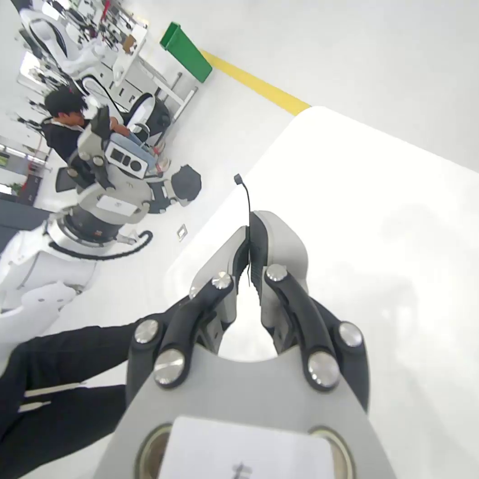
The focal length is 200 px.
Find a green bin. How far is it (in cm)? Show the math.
Position in the image: (186, 58)
Edges: (178, 61), (194, 44)
Span in the image = √((194 − 178)² + (61 − 44)²) = 23 px
True span ≈ 22.0 cm
Distance = focal length × true span / span in the image = 200 × 22.0 / 23 = 191.3 cm
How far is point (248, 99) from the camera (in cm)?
169.5
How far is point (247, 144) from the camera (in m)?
1.545
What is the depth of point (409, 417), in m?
0.225
